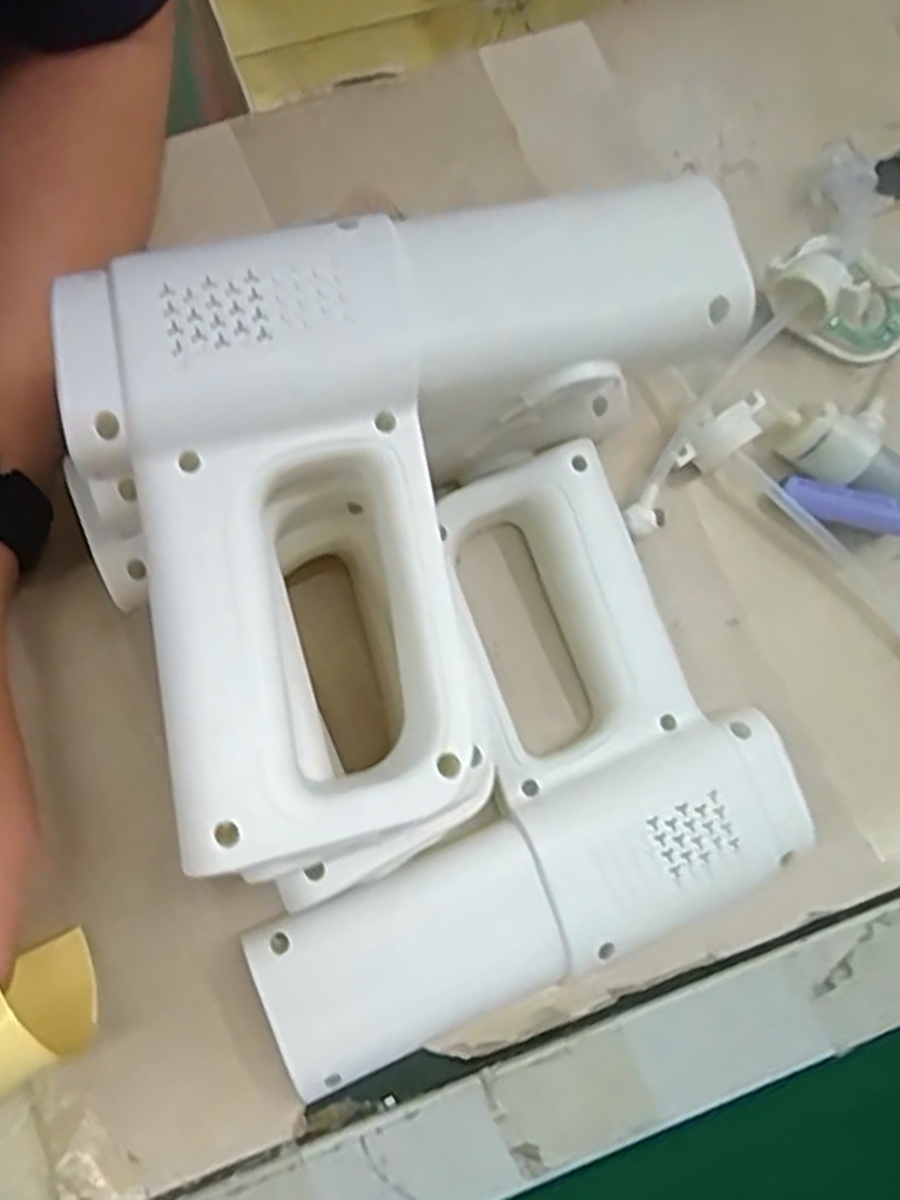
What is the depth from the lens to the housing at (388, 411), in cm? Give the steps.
Edges: (53, 325), (751, 325)
Actual size across the view ≈ 19.8 cm
Apparent size = 751 - 53 = 698 px
Focal length ≈ 910 px
Depth = focal length × actual size / apparent size = 910 × 19.8 / 698 = 25.8 cm
